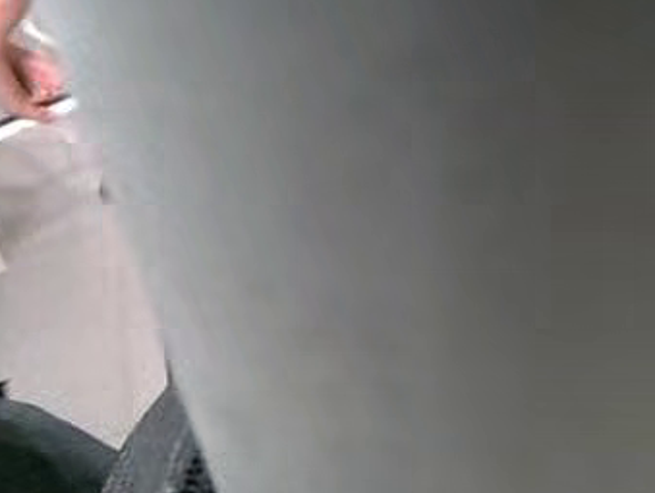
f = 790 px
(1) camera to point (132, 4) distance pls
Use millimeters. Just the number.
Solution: 47
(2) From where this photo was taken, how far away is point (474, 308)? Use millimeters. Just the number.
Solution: 50
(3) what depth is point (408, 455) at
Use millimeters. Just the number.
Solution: 57
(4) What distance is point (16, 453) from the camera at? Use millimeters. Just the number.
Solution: 175
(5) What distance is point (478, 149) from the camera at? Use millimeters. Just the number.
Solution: 44
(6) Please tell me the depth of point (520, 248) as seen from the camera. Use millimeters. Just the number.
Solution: 47
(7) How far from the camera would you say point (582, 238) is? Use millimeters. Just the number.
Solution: 46
